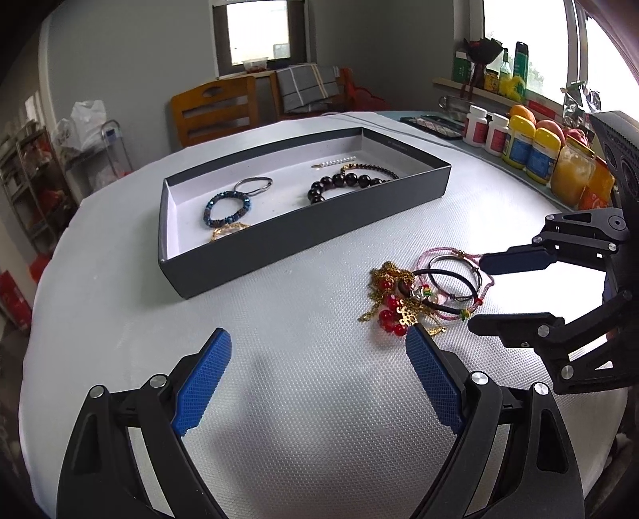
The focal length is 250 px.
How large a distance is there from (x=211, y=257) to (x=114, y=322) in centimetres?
11.5

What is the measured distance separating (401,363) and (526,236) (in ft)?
0.731

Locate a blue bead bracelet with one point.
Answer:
(227,208)

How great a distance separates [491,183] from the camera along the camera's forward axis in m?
0.296

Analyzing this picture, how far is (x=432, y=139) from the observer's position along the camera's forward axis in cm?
42.8

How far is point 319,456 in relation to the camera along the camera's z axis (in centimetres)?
9.5

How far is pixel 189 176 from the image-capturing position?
255mm

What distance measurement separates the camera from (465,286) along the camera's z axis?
0.546 feet

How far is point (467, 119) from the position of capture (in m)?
0.402

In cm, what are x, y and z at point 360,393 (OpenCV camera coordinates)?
(2.2, 7.0, 12.0)

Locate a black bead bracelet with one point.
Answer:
[339, 184]

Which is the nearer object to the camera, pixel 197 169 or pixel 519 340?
pixel 519 340

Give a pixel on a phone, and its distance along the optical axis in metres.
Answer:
(431,121), 0.524 metres

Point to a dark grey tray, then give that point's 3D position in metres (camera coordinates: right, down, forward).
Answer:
(304, 236), at (-0.012, -0.022, 0.190)

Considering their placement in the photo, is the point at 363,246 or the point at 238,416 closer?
the point at 238,416

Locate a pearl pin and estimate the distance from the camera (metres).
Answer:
(334, 162), 0.314 metres

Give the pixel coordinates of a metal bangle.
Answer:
[253, 184]

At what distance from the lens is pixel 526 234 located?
21.0 cm

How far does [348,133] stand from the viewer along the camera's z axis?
1.082ft

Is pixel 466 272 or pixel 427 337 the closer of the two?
pixel 427 337

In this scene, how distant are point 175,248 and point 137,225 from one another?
0.386 ft

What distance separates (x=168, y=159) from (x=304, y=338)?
50.2 centimetres

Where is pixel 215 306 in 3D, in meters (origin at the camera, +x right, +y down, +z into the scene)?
(-0.075, 0.030, 0.164)
